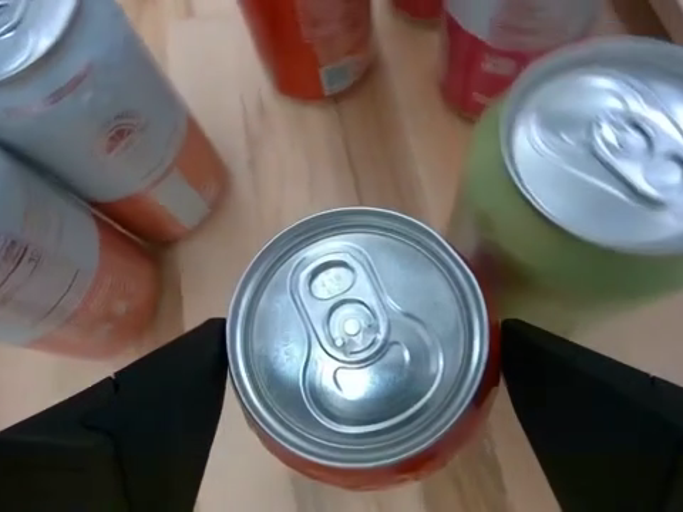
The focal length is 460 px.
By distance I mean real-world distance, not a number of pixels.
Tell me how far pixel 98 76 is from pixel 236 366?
13.1cm

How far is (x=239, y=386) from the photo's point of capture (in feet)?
0.300

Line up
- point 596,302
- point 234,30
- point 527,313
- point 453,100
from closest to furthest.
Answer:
1. point 596,302
2. point 527,313
3. point 453,100
4. point 234,30

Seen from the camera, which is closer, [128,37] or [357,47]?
[128,37]

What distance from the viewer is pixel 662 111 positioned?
0.099 m

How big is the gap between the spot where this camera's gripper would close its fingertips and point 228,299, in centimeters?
13.0

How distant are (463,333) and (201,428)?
0.054 meters

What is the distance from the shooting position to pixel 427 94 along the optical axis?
258 millimetres

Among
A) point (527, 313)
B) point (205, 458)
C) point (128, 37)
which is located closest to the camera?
point (205, 458)

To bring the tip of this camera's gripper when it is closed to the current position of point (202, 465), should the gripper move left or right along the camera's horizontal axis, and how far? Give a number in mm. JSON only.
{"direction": "left", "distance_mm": 33}

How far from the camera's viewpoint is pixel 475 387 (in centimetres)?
8.8

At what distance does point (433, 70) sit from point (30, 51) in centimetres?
19.7

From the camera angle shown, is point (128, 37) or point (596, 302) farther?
point (128, 37)

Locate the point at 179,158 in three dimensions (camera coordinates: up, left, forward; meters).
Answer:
(0.045, 0.076, 0.213)

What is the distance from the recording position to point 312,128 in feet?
0.849

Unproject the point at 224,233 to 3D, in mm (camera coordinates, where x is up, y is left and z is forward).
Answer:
(11, 62, 239)

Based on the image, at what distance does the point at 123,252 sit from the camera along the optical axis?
212 mm

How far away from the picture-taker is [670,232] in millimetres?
97

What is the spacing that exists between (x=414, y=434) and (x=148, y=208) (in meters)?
0.175

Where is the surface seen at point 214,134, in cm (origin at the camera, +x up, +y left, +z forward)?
(7.1, 7.4, 26.6)

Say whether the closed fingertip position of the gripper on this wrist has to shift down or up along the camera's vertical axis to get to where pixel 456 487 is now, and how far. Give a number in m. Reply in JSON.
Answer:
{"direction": "down", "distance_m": 0.070}

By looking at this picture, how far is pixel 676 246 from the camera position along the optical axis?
0.096 m

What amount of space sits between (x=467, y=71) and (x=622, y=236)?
0.141 metres

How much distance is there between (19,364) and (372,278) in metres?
0.217

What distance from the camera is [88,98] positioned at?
0.537ft

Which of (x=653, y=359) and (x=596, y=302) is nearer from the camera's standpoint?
(x=596, y=302)

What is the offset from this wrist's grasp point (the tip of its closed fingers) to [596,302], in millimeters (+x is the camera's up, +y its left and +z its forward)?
(9, -56, 4)
